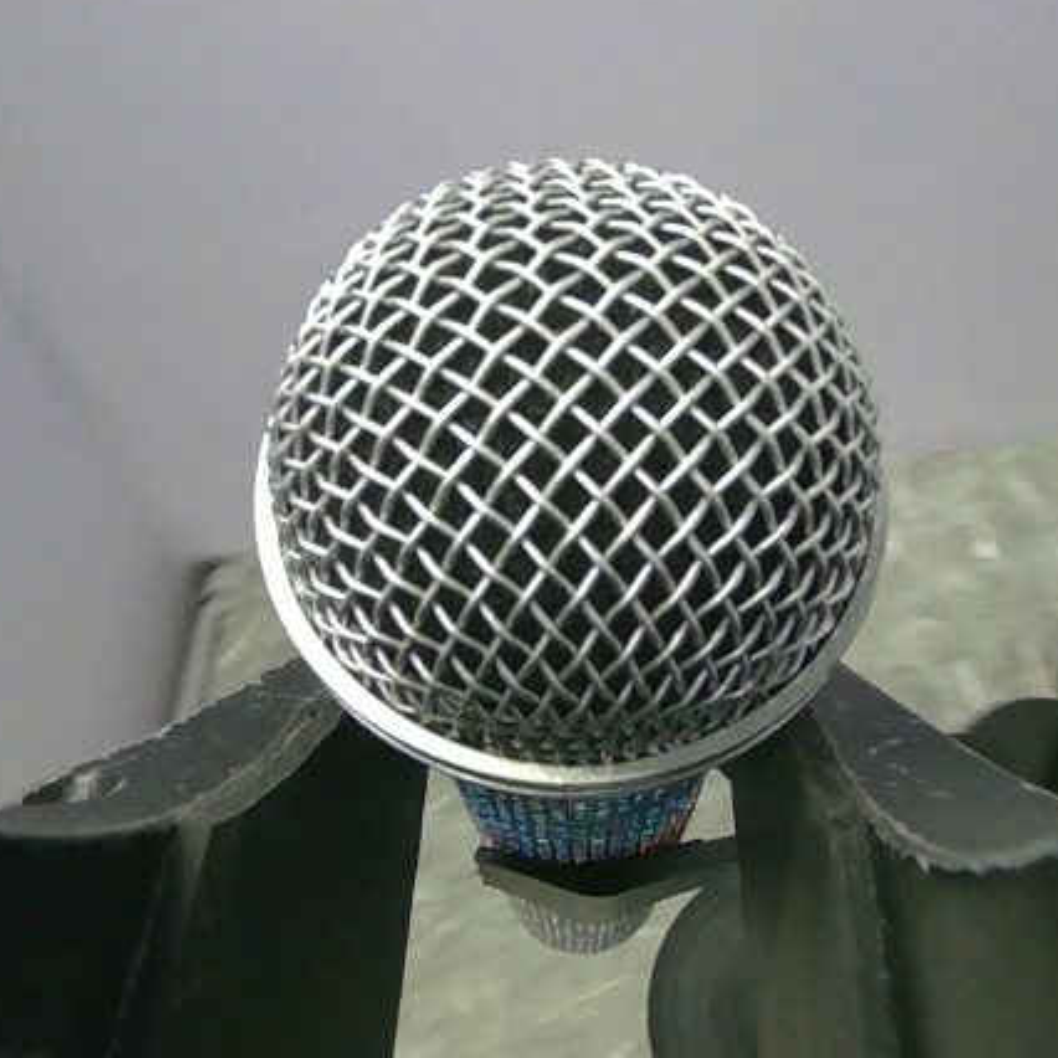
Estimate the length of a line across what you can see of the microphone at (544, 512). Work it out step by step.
True size: about 5.4 cm
Endpoints: (349, 711), (797, 255)
Size in pixels = sqrt((797 - 349)^2 + (711 - 255)^2) = 639 px
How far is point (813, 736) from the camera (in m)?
0.096
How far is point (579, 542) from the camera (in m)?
0.080
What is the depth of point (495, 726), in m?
0.088
